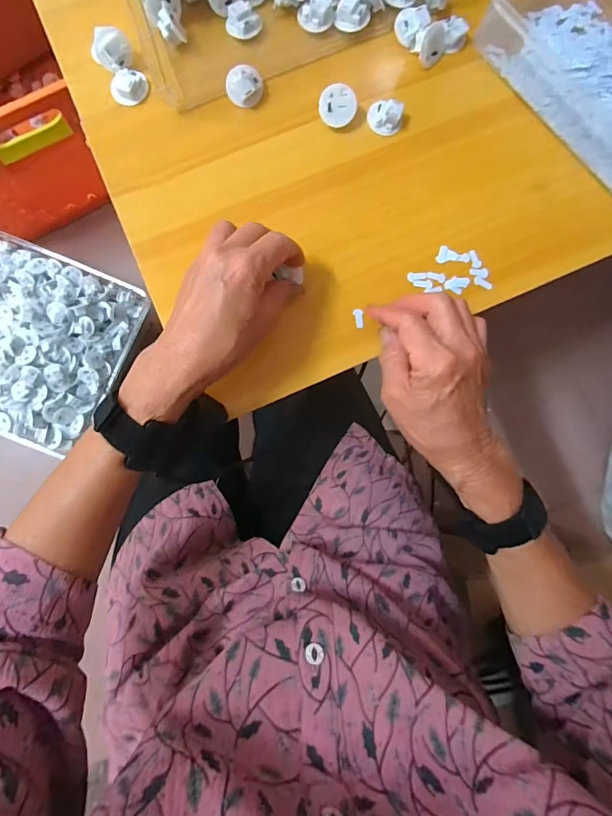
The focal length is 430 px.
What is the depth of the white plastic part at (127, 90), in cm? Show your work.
Opposite edges: (110, 87), (149, 87)
Real span ≈ 3.5 cm
Apparent span = 149 − 110 = 39 px
Depth = focal length × real span / apparent span = 430 × 3.5 / 39 = 38.6 cm
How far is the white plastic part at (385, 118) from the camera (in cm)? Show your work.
Opposite edges: (386, 99), (386, 137)
Real span ≈ 3.4 cm
Apparent span = 137 − 99 = 38 px
Depth = focal length × real span / apparent span = 430 × 3.4 / 38 = 38.5 cm
